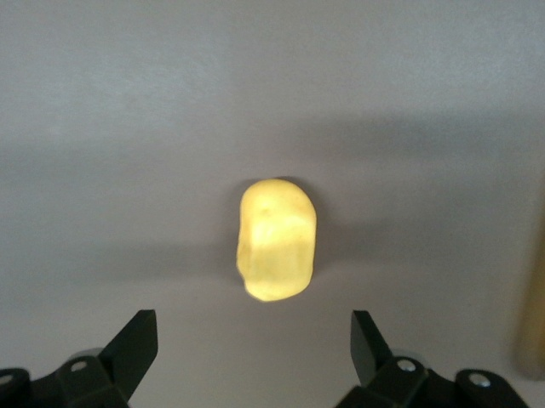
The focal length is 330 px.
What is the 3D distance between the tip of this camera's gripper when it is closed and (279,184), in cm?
10.0

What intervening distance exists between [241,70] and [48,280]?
0.24m

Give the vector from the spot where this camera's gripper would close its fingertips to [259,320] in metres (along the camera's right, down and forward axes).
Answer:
(-0.004, 0.038, 0.125)

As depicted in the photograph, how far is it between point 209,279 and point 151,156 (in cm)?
11.1

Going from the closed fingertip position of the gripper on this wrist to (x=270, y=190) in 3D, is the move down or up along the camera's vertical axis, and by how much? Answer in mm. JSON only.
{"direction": "up", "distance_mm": 73}

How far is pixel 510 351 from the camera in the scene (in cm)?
29.5

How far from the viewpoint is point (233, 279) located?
0.28 m

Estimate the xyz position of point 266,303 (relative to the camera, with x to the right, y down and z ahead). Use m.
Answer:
(-0.007, 0.083, 0.286)

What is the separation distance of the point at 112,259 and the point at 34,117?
12.4 cm

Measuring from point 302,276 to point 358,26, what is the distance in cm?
17.6

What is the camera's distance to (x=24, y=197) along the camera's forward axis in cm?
26.2

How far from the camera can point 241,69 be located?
0.768ft

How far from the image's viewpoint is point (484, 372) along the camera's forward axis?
9.8 cm

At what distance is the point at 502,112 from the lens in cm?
24.0

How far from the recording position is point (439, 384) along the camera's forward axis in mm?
102

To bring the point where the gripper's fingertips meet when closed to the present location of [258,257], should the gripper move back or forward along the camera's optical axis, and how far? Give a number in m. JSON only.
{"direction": "forward", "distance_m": 0.053}

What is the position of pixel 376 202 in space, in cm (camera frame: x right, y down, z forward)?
(8.0, -0.4, 26.0)

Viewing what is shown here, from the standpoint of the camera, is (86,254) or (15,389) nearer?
(15,389)

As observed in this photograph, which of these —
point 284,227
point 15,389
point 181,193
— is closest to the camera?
point 15,389

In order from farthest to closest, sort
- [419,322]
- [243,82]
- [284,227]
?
[419,322]
[243,82]
[284,227]

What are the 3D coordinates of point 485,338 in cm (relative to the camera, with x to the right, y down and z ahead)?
(18.8, 11.7, 29.2)

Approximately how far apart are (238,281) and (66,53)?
0.21m

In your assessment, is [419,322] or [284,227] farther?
[419,322]

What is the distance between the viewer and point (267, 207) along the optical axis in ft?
0.70

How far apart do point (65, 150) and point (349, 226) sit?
0.752ft

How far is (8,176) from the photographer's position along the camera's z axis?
257mm

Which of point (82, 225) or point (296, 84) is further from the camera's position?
point (82, 225)
